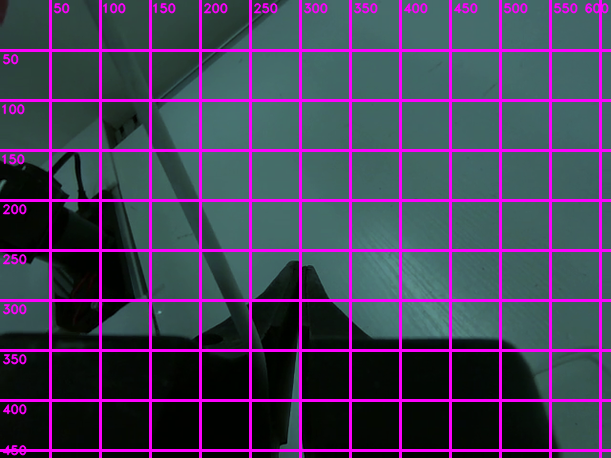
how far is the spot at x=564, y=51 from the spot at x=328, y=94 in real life About 22.1 cm
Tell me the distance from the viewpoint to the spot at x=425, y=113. About 34.7 cm
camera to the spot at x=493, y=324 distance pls About 24.3 cm
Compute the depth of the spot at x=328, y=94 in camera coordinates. About 41.8 cm
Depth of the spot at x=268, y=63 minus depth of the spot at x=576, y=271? About 26.3 cm
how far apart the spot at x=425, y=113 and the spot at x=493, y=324 About 19.8 cm
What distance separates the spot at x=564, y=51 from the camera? About 31.6 cm
